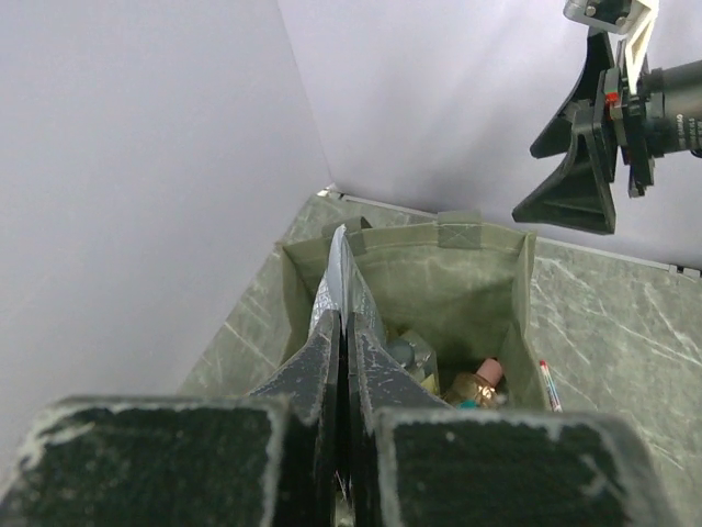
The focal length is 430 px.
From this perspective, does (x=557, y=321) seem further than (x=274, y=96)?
No

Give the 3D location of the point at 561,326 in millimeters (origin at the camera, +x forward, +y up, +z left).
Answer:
(631, -89, -312)

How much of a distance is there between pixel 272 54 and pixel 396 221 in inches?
14.03

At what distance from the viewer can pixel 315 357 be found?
3.92 inches

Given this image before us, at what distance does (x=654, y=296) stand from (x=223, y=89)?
697mm

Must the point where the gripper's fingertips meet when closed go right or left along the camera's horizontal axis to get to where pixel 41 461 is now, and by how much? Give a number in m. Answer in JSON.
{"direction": "left", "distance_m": 0.024}

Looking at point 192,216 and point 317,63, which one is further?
point 317,63

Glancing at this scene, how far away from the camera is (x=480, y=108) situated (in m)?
0.629

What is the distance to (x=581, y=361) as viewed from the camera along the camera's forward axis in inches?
23.41

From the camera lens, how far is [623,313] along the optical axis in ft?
2.043

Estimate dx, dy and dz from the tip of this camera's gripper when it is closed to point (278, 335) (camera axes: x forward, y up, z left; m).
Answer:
(0.571, -0.097, 0.121)

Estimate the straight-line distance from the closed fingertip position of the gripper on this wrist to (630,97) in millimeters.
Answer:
248

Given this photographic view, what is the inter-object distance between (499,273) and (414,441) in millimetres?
415

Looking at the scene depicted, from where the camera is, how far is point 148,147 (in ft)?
1.755

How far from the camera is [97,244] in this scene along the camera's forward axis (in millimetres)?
510

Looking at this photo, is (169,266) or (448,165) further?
(448,165)

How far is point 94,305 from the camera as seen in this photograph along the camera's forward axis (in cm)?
52.9

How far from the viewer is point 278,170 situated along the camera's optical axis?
0.774 metres

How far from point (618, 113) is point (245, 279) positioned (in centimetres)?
64.2

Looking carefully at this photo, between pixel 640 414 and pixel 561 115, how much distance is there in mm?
406

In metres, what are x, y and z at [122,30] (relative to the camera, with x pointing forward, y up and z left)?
(0.466, 0.259, 0.250)

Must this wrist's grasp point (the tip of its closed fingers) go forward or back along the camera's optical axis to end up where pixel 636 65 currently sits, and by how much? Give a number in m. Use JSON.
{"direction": "forward", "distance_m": 0.124}

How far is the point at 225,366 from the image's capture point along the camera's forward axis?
0.706 m

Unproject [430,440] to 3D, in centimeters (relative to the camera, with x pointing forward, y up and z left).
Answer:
(3.2, -1.3, -0.6)

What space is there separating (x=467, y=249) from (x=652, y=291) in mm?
404

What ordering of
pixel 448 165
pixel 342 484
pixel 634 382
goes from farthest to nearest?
1. pixel 448 165
2. pixel 634 382
3. pixel 342 484

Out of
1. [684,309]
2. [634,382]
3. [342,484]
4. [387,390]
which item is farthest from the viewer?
[684,309]
